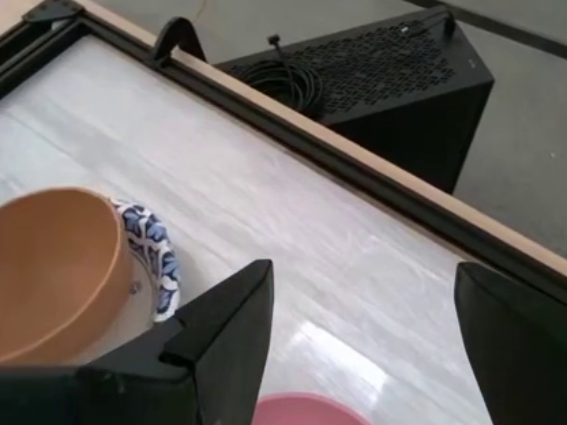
### The point at x=194, y=17 is how far from the camera? Use a full sentence.
In this image, the depth of the point at x=194, y=17 is roughly 194 cm.

### Okay, the point at x=536, y=93 versus the point at x=235, y=196: which one's closer to the camera? Use a full sentence.
Of the point at x=536, y=93 and the point at x=235, y=196, the camera is closer to the point at x=235, y=196.

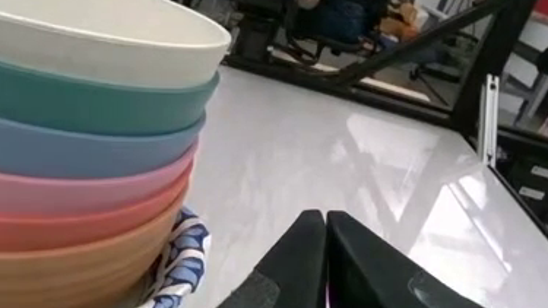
### The point at x=209, y=279 is how far from the camera? Use a full sentence.
In this image, the depth of the point at x=209, y=279 is roughly 32 cm.

### Okay, the point at x=94, y=183 versus the point at x=461, y=124: which one's closer to the camera? Use a full sentence.
Of the point at x=94, y=183 and the point at x=461, y=124, the camera is closer to the point at x=94, y=183.

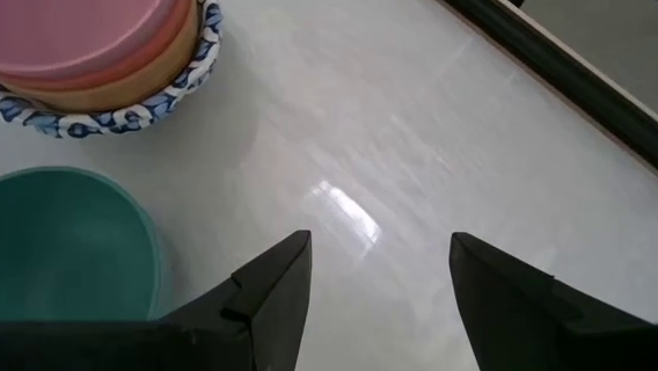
### The point at x=558, y=269 is how far from the camera? Use a full sentence.
In this image, the depth of the point at x=558, y=269 is roughly 29 cm.

